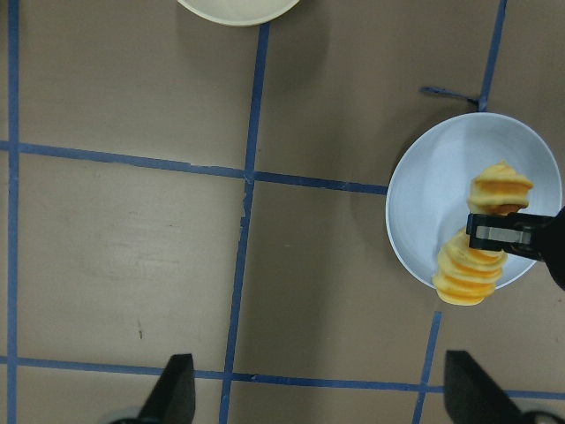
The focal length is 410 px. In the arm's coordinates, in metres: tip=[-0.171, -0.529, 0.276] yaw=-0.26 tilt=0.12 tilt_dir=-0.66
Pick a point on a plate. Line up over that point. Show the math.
Plate: pixel (436, 170)
Where the gripper would land: (268, 223)
Offset right in the image ≈ 0.187 m
Offset up in the image ≈ 0.054 m
Image right, in the arm's axes = (cos(yaw), sin(yaw)) = (cos(-0.26), sin(-0.26)) = (0.966, -0.257)
Image up, in the arm's axes = (-sin(yaw), cos(yaw)) = (0.257, 0.966)
Move = offset right · image right + offset up · image up = 0.187 · (0.966, -0.257) + 0.054 · (0.257, 0.966) = (0.195, 0.004) m
Target = tip + move = (-0.171, -0.529) + (0.195, 0.004) = (0.024, -0.525) m
Distance to move = √(0.195² + 0.004²) = 0.195 m
Lined up before moving (within 0.02 m)? 0.195 ≥ 0.02, so no
